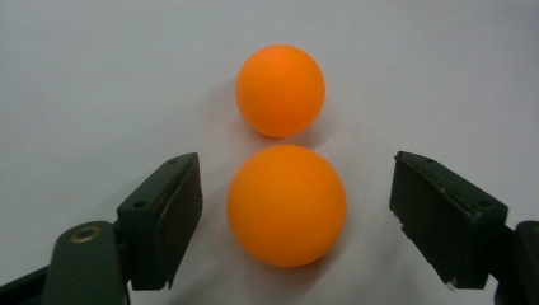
the orange ball seen at (x=286, y=197) measured width = 37 millimetres
the orange ball seen at (x=286, y=197) range from camera = 80 millimetres
